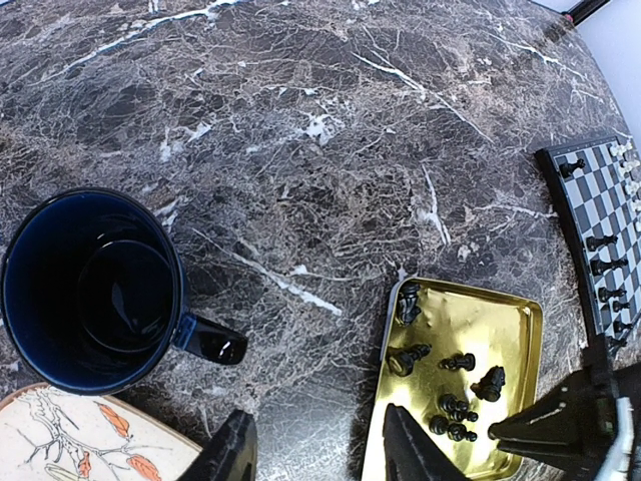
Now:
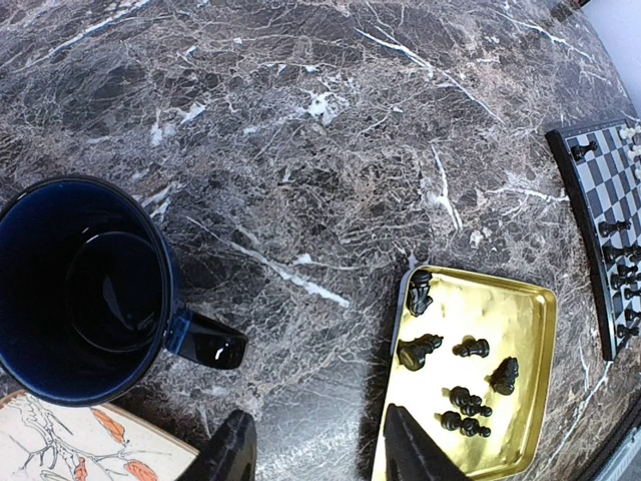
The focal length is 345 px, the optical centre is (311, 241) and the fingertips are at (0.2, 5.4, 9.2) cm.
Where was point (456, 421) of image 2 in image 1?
[443, 426]
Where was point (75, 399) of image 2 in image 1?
[85, 388]
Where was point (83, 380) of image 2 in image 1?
[92, 373]
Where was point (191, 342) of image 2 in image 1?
[197, 340]
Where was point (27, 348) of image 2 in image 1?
[41, 341]
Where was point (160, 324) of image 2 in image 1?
[170, 323]
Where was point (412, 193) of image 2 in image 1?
[402, 210]
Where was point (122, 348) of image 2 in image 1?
[128, 348]
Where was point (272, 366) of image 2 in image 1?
[269, 368]
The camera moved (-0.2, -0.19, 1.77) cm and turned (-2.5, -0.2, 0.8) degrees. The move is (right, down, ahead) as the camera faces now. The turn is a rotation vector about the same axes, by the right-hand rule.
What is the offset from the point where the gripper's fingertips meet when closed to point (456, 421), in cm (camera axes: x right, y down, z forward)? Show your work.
In image 1: (443, 426)
Lens distortion: large, but it mostly cancels out here
Without the rotation = (443, 426) rotated by (2.5, 0.2, -0.8) degrees = (444, 405)
Disparity in y = 405 - 421 = -16 px
Pixels from centre = 405 - 241 = 164 px
Depth = (focal length * move down - pixels from centre * move ahead) / disparity = (345 * (-0.19) - 164 * 1.77) / (-16) = (-65.55 - 290.28) / (-16) = -355.83 / (-16) = 22.2 cm
Right of the camera ~ 11.1 cm
Down from the camera ~ 13.7 cm
From the fingertips = (right, down, depth) - fingertips = (11.1, 13.7, 22.2) - (0.2, 5.4, 9.2) = (10.9, 8.3, 13.0) cm
Would the fingertips close on that exact spot? no
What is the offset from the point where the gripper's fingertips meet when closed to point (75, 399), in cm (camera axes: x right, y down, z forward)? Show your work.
In image 1: (85, 388)
Lens distortion: too large to triangulate
Depth by eye ~ 9.9 cm
Right of the camera ~ -8.9 cm
Down from the camera ~ 5.9 cm
From the fingertips = (right, down, depth) - fingertips = (-8.9, 5.9, 9.9) - (0.2, 5.4, 9.2) = (-9.1, 0.5, 0.7) cm
Would the fingertips close on that exact spot? no
